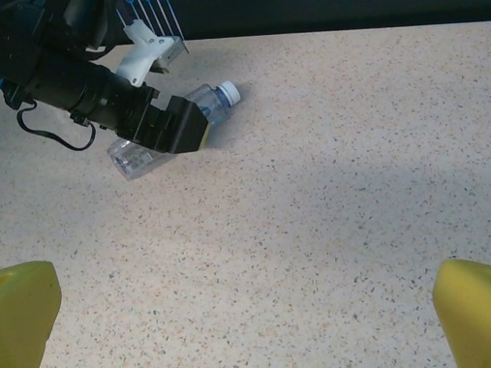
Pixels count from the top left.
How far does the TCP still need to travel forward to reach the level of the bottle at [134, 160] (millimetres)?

340 millimetres

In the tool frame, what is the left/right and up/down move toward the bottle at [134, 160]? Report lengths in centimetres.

13.3 centimetres left / 15.8 centimetres down

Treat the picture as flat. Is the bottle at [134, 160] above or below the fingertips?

above

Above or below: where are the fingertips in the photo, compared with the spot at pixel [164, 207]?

below

